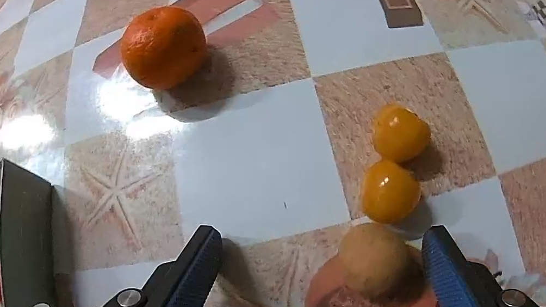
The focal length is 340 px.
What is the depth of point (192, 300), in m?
0.09
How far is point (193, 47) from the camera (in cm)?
12.8
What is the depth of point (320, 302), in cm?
11.2
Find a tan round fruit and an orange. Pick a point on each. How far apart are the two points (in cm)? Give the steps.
Tan round fruit: pixel (377, 259), depth: about 9.9 cm
Orange: pixel (162, 45), depth: about 11.8 cm
Difference in the image plane: about 10.9 cm
Depth difference = 11.8 - 9.9 = 1.9 cm
Straight-line distance = sqrt(difference in the image plane^2 + depth difference^2) = sqrt(10.9^2 + 1.9^2) = 11.1 cm
